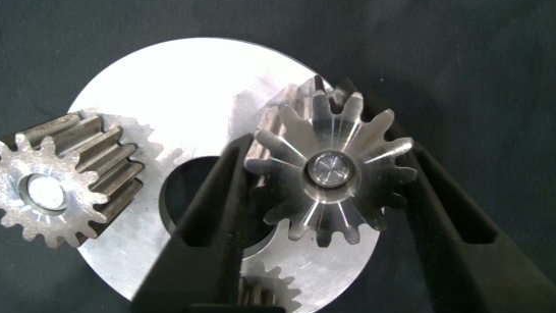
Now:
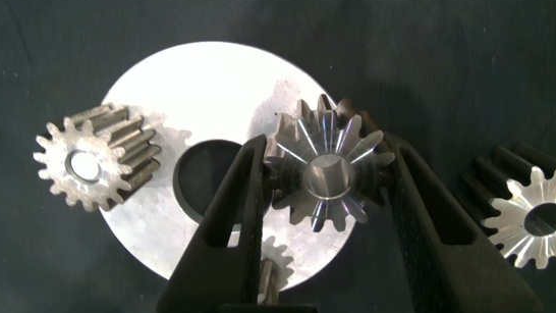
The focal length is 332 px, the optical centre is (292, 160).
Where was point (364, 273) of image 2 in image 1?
[376, 303]
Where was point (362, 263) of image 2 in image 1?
[375, 293]
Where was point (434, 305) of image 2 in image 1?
on the gripper
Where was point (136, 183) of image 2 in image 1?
[114, 212]
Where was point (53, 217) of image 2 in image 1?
[8, 242]
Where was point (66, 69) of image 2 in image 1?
[19, 64]
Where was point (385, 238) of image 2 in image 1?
[403, 266]
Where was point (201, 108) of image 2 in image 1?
[196, 120]
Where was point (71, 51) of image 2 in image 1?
[25, 41]
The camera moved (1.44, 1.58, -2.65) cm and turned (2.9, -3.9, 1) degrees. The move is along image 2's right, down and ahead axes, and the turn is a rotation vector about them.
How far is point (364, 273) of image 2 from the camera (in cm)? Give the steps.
In image 1: (376, 303)
Lens distortion: small
Corrected for the turn = (376, 303) rotated by (-2.9, 3.9, -1) degrees = (406, 325)
Disparity in y = 325 − 273 = 52 px
Pixels from centre = 325 − 160 = 165 px
Depth = (focal length × move down − pixels from centre × move ahead) ÷ disparity = (332 × 1.58 − 165 × (-2.65)) ÷ 52 = (524.56 − (-437.25)) ÷ 52 = 961.81 ÷ 52 = 18.5 cm
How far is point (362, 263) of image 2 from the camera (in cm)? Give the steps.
In image 1: (375, 293)
Lens distortion: small
Corrected for the turn = (375, 293) rotated by (-2.9, 3.9, -1) degrees = (404, 314)
Disparity in y = 314 − 263 = 51 px
Pixels from centre = 314 − 160 = 154 px
Depth = (focal length × move down − pixels from centre × move ahead) ÷ disparity = (332 × 1.58 − 154 × (-2.65)) ÷ 51 = (524.56 − (-408.1)) ÷ 51 = 932.66 ÷ 51 = 18.3 cm
